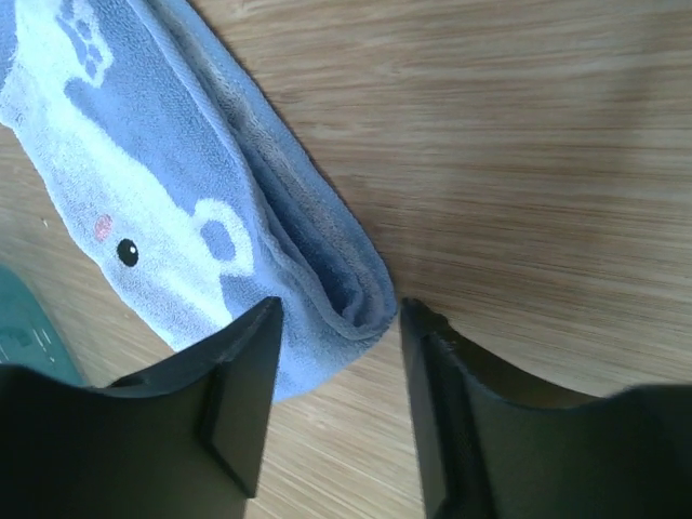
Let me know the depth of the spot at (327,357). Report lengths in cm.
15.1 centimeters

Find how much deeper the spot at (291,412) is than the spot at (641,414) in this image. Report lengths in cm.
19.3 centimeters

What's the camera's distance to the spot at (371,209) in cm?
14.4 centimeters

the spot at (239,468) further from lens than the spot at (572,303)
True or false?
false

